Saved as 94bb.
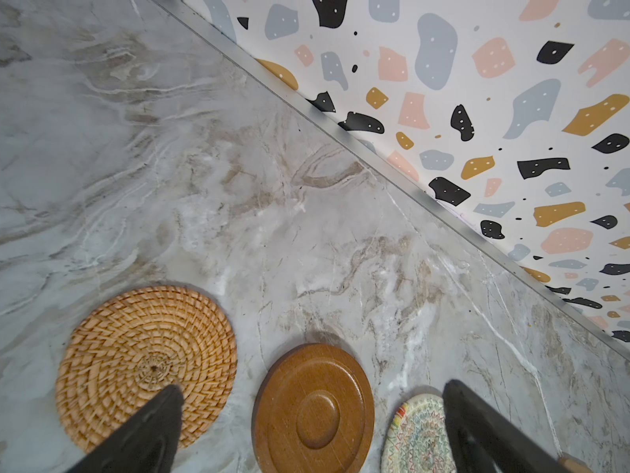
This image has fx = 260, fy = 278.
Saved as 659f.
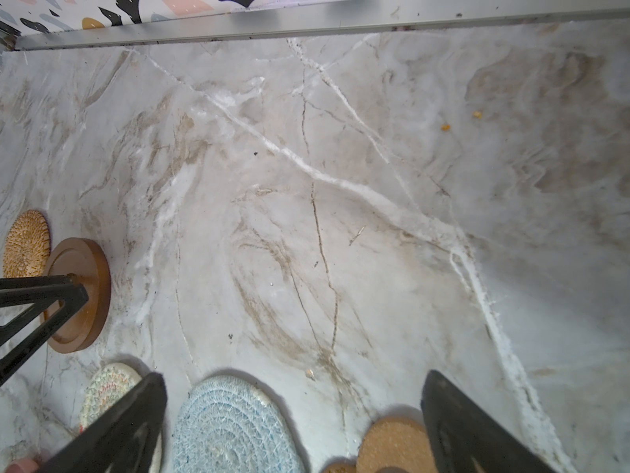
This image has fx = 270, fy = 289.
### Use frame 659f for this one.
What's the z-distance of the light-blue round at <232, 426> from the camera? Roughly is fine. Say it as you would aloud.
Eighteen centimetres.

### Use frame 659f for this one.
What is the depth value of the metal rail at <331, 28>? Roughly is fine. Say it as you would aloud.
Twenty centimetres.

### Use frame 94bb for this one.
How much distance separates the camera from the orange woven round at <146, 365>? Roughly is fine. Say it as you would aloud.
Seventeen centimetres.

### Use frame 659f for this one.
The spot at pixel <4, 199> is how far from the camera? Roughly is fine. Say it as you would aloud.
Thirty-five centimetres.

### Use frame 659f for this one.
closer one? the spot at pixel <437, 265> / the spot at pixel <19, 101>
The spot at pixel <437, 265>.

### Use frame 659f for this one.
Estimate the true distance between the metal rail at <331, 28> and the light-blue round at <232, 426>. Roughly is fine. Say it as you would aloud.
Twenty-eight centimetres.

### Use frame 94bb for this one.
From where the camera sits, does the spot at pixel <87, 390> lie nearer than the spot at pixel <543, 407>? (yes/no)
Yes.

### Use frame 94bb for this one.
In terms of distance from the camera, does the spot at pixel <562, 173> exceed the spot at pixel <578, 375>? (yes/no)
No.

